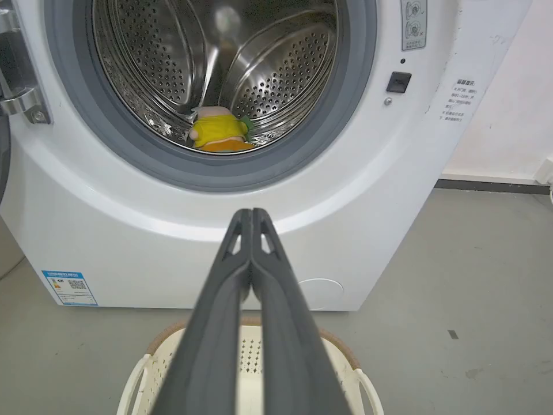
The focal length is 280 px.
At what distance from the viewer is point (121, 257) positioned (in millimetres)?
439

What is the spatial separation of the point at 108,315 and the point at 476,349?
76.9 centimetres

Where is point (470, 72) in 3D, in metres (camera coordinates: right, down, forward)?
(0.205, -0.144, 0.300)

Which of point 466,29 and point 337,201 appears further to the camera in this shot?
point 337,201

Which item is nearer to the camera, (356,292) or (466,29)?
(466,29)

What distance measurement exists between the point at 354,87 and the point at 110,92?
0.32 metres

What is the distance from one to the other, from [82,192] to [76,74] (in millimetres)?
156

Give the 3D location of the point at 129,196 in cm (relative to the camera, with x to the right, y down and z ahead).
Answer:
(-21.1, -1.6, 38.8)

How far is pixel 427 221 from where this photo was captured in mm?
923

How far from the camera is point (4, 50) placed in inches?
9.81

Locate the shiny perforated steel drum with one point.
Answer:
(151, 58)

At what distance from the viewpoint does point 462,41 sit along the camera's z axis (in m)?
0.28

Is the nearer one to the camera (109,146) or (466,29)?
(466,29)

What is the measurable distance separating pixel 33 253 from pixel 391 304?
71.6 centimetres

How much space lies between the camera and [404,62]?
0.31m

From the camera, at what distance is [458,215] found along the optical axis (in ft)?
3.18

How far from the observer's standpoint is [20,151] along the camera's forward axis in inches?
12.17

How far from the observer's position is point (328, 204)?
414 mm
